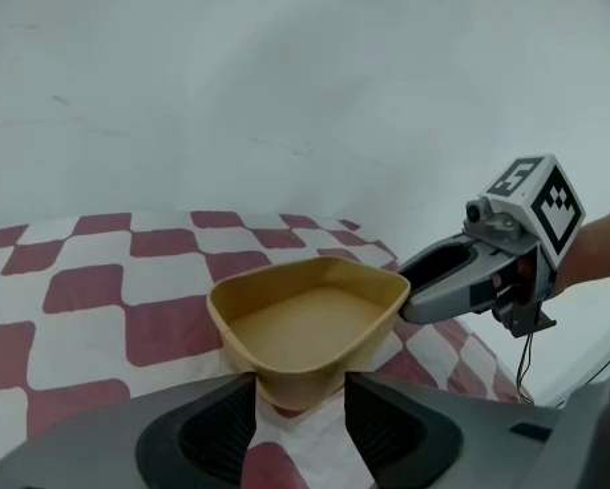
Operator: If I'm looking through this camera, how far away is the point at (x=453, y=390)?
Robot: Roughly 6.6 inches
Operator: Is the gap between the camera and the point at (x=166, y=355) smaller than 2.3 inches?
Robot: No
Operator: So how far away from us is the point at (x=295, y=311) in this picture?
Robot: Roughly 6.0 inches
